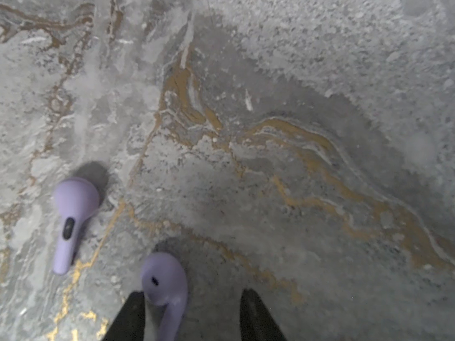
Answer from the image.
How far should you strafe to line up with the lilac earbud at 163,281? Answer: Around 1.2 centimeters left.
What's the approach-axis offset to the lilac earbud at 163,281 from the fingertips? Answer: 0.7 centimeters forward.
